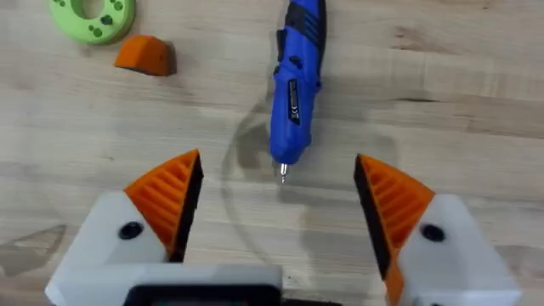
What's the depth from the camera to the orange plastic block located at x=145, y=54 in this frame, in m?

~0.308 m

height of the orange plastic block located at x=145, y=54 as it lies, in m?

~0.088 m

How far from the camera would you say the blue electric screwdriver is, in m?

~0.335 m

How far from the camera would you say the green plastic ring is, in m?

~0.348 m

